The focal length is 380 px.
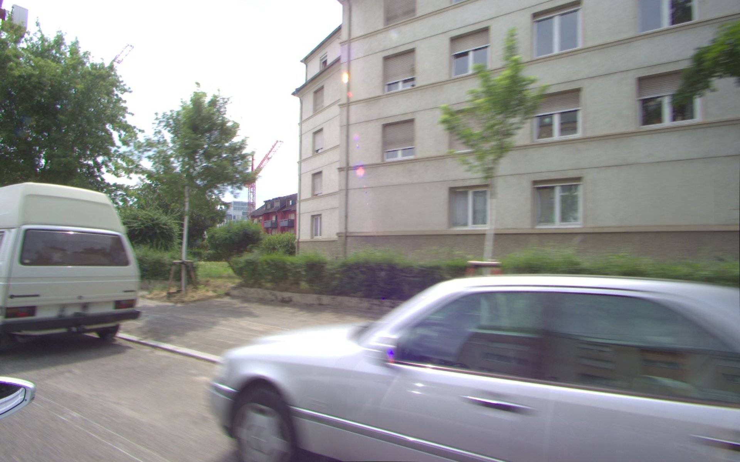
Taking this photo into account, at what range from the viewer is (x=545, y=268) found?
278 inches

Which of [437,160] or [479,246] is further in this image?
[437,160]

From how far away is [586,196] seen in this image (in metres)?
12.9

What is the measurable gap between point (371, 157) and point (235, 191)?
7075 mm

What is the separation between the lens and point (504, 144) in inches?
293

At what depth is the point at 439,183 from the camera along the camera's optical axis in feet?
51.4

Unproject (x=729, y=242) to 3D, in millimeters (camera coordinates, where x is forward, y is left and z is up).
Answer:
(10971, -10391, -131)

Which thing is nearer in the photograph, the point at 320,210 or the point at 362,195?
the point at 362,195

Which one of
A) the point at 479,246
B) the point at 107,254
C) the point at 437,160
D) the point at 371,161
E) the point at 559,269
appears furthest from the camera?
the point at 371,161

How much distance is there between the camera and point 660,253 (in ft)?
38.7

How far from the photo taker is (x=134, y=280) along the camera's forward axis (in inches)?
250

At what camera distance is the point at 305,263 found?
1001 centimetres

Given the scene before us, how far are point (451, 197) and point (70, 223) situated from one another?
12669 mm

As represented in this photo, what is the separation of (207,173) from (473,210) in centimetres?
991

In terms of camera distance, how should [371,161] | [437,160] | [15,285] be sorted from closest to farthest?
[15,285]
[437,160]
[371,161]

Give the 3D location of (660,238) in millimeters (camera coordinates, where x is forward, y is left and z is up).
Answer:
(11793, -9029, -29)

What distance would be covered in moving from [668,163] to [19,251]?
51.3ft

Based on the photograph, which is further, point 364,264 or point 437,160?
point 437,160

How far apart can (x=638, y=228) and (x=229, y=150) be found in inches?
517

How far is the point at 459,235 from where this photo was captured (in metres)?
15.2

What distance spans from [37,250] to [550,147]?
46.7 ft

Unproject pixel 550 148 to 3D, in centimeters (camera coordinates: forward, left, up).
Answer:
(1351, -644, 306)

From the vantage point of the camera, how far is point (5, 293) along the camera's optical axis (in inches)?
197
